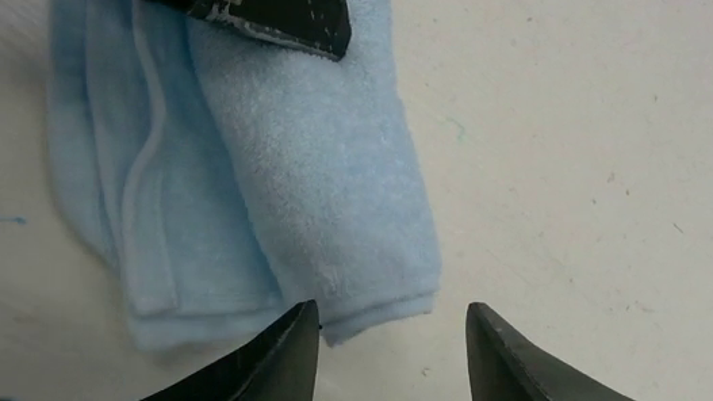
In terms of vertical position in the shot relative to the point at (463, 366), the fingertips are further up.
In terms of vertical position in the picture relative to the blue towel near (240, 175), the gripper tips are further down.
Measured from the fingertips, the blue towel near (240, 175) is 8.3 cm away.
